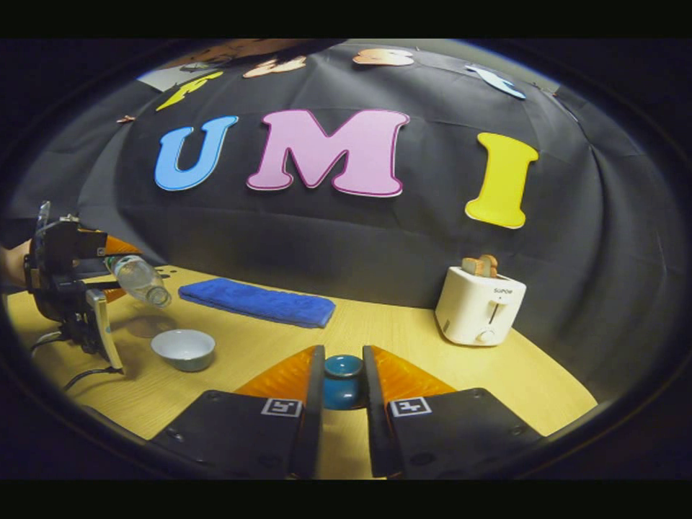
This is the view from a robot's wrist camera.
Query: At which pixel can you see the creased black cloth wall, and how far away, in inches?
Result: (342,237), 23 in
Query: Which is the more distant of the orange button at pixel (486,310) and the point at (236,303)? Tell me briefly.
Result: I can't answer that: there isn't an orange button in the photo.
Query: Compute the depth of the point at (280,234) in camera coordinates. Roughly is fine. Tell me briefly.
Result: I'd say 23 in.
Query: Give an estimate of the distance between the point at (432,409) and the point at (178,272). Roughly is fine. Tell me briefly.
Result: About 33 in.
